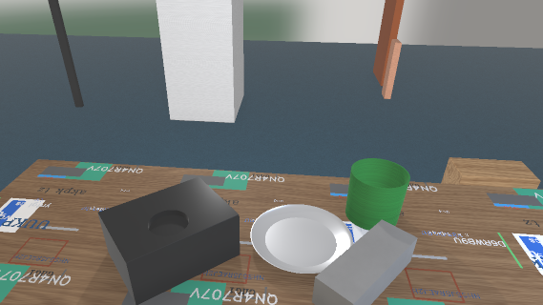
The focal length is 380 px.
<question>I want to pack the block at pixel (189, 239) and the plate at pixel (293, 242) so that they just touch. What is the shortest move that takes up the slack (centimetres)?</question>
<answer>About 1.8 cm</answer>
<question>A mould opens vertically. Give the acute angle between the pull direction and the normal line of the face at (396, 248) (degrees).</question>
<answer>About 0°</answer>
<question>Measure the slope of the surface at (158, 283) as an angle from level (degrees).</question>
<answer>About 90°</answer>
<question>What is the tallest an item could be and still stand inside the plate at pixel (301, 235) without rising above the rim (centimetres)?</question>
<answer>About 1.0 cm</answer>
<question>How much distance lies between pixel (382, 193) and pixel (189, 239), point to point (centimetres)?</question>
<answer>About 26.8 cm</answer>
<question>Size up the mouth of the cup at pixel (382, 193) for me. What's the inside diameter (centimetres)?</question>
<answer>About 7.9 cm</answer>
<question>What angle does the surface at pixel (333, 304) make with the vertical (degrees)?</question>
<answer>About 0°</answer>
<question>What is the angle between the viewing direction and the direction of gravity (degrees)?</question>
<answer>About 61°</answer>
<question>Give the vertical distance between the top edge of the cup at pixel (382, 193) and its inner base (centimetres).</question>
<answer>About 7.2 cm</answer>
